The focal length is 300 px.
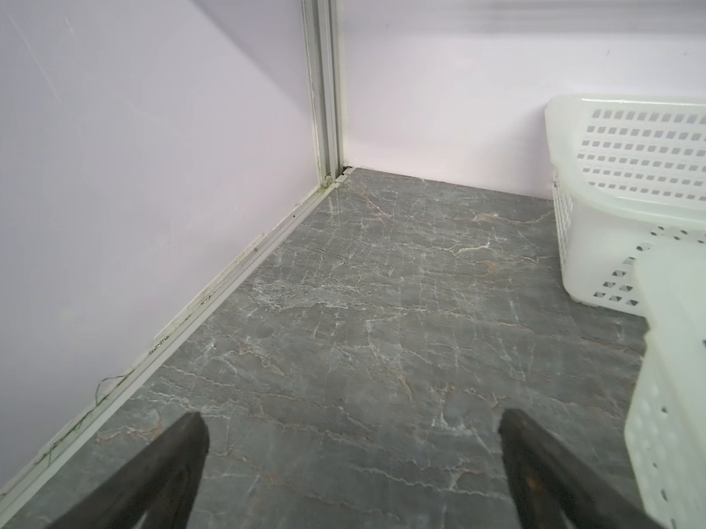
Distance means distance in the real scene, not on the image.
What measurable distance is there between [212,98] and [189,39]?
0.047 meters

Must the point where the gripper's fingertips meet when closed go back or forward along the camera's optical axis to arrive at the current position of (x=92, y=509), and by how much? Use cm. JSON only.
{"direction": "back", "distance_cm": 3.6}

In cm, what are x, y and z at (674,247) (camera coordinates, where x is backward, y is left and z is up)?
(-14.6, -15.5, 0.8)

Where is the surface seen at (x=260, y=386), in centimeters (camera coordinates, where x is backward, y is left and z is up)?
(-21.5, 6.7, -8.3)

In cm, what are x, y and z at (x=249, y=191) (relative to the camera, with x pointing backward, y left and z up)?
(-37.0, 13.0, 8.5)

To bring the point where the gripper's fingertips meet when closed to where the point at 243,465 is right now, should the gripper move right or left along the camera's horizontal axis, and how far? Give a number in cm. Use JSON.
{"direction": "left", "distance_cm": 6.3}

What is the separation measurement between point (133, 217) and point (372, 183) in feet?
0.974

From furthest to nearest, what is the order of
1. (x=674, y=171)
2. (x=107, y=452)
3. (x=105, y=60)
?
(x=674, y=171)
(x=105, y=60)
(x=107, y=452)

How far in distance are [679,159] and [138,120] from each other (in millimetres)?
543

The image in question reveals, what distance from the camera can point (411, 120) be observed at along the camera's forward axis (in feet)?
1.439

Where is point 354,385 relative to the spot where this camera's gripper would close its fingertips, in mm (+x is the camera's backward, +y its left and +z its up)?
(-119, -3, -31)

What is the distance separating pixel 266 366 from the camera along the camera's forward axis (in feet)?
0.746

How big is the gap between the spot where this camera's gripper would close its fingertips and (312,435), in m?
0.111

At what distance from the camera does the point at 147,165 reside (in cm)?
25.4

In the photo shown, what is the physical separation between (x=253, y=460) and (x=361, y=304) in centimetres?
13.6

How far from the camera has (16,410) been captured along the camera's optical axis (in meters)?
0.210

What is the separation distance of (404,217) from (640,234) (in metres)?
0.220

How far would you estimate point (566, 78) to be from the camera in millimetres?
346

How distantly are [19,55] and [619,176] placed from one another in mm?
548

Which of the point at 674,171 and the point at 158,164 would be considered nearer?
the point at 158,164

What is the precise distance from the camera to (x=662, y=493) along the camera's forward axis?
0.136 m

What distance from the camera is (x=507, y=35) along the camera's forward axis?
34.5cm

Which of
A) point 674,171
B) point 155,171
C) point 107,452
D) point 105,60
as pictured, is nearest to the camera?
point 107,452

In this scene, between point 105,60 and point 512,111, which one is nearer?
point 105,60

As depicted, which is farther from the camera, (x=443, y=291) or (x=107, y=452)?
(x=443, y=291)

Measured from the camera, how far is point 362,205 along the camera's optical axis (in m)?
0.396

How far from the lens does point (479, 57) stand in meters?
0.366
